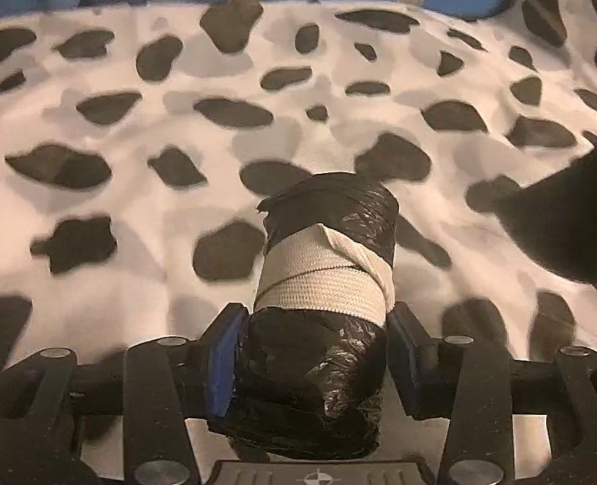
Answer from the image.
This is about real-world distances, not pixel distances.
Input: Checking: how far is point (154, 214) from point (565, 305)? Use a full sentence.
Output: The Euclidean distance from point (154, 214) to point (565, 305) measures 30.7 centimeters.
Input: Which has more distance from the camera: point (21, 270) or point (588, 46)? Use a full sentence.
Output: Comparing point (21, 270) and point (588, 46), the more distant object is point (588, 46).
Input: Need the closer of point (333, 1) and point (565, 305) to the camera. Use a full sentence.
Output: Measured from the camera, the closer of point (333, 1) and point (565, 305) is point (565, 305).
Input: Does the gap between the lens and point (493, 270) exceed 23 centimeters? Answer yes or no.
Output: Yes.
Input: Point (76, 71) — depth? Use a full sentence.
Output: The distance from the camera to point (76, 71) is 45.3 centimeters.
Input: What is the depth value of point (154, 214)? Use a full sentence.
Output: The distance between the lens and point (154, 214) is 36.6 centimeters.
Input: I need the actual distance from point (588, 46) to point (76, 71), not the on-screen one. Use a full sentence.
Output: The actual distance between point (588, 46) and point (76, 71) is close to 63.7 centimeters.
